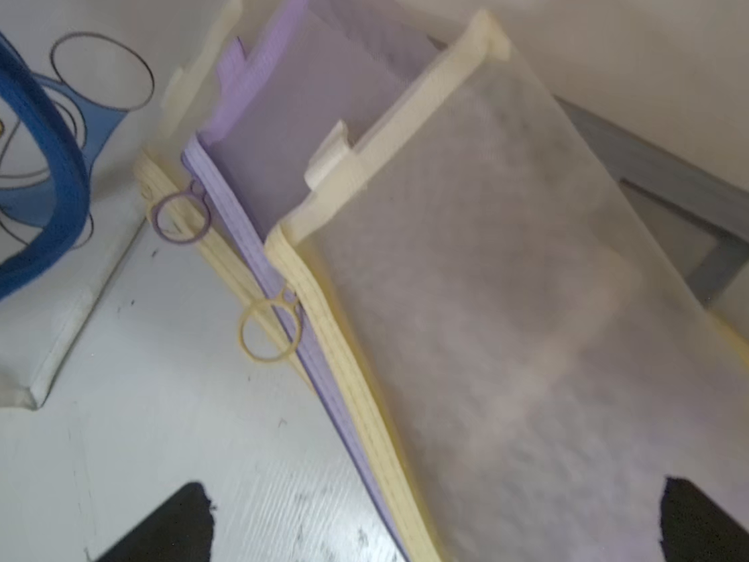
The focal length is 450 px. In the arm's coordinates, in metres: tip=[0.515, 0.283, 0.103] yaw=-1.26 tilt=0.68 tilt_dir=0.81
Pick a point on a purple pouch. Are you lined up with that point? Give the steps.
Purple pouch: pixel (330, 68)
Where the gripper would land if lowered straight down: (514, 418)
Gap right in the picture ≈ -0.064 m
Gap up in the picture ≈ 0.131 m
Picture right, in the arm's axes = (cos(yaw), sin(yaw)) = (cos(-1.26), sin(-1.26)) = (0.306, -0.952)
Picture up, in the arm's axes = (-sin(yaw), cos(yaw)) = (0.952, 0.306)
Move = gap right × picture right + gap up × picture up = -0.064 × (0.306, -0.952) + 0.131 × (0.952, 0.306) = (0.105, 0.101) m
Target = tip + move = (0.515, 0.283) + (0.105, 0.101) = (0.620, 0.384) m
Length of the move = √(0.105² + 0.101²) = 0.146 m
Lined up (within 0.02 m)? 0.146 ≥ 0.02, so no
